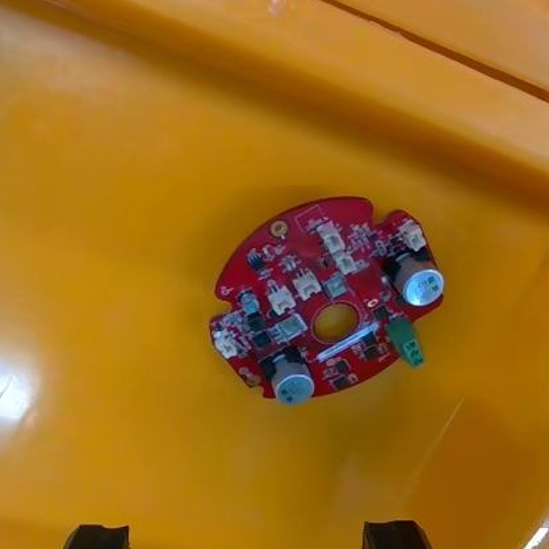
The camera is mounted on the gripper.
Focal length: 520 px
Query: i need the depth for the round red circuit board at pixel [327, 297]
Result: 20.2cm
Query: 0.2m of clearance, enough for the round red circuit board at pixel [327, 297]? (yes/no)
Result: yes
